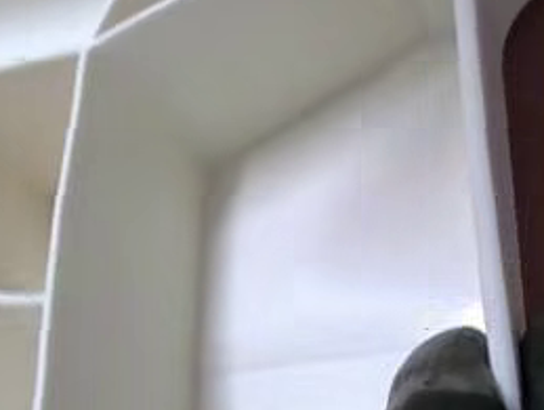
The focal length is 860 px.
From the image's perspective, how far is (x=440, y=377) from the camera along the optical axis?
76 millimetres

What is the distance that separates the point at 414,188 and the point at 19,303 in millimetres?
69

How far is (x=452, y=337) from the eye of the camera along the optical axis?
3.43 inches

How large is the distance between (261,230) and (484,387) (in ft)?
0.304

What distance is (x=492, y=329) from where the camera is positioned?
0.084 metres

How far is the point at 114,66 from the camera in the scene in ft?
0.512

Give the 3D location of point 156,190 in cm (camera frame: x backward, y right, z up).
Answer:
(-16.4, -2.0, 0.3)

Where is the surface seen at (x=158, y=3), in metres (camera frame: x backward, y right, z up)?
(-0.165, -0.019, 0.036)

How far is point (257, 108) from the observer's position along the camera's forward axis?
0.166 metres

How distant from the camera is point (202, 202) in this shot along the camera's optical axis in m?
0.171

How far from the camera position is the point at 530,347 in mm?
81

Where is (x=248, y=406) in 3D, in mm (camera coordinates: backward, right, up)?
(-147, -4, -34)

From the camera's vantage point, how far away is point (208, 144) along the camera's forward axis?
171 millimetres

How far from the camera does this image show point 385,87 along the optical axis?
0.161m
